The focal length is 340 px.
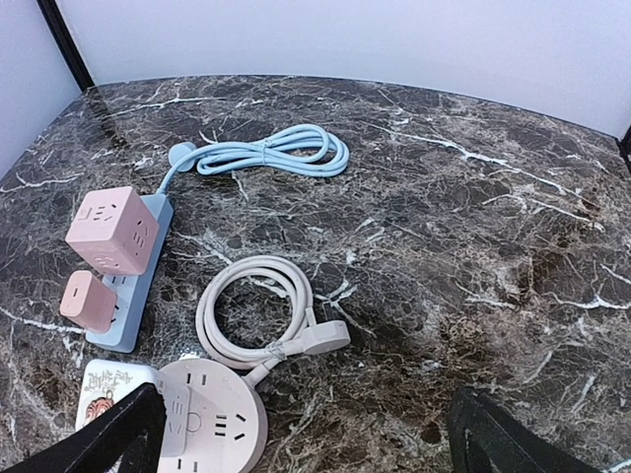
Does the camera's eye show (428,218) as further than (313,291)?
Yes

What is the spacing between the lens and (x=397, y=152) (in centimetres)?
38.7

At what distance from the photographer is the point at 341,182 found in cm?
36.5

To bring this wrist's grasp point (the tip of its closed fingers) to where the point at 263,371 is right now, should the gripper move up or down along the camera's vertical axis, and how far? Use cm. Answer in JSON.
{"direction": "down", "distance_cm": 4.9}

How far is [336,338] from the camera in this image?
23.1cm

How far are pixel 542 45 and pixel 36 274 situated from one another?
0.770 metres

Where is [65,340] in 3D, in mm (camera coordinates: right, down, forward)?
(-253, 108, 282)

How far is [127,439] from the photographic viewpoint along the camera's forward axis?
70mm

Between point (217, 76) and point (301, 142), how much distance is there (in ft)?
0.998

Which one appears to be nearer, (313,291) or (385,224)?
(313,291)

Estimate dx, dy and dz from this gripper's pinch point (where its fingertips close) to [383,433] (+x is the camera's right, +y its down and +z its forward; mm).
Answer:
(56, 93, 124)

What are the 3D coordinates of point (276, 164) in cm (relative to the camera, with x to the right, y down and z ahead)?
(-3.4, -8.3, 37.4)

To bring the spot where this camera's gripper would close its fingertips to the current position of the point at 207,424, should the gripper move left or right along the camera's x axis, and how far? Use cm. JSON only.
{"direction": "left", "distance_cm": 7.0}

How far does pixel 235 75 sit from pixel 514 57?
0.487m

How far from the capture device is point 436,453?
0.202m

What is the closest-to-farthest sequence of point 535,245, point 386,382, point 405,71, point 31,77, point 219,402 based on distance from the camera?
1. point 219,402
2. point 386,382
3. point 535,245
4. point 405,71
5. point 31,77

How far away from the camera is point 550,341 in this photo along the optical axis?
23.5 centimetres

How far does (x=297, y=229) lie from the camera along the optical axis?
33.4 cm

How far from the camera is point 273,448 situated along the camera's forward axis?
218mm

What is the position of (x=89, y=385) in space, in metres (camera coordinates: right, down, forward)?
(-0.137, 0.094, 0.169)

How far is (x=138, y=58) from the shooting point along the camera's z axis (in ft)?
1.975

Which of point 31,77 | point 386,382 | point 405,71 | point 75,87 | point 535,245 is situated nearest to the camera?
point 386,382

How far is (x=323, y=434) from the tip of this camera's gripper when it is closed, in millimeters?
159

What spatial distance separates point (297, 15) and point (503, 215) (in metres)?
0.421

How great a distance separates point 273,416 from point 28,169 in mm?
629

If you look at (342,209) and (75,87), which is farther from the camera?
(75,87)

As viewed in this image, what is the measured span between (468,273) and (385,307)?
8.7cm
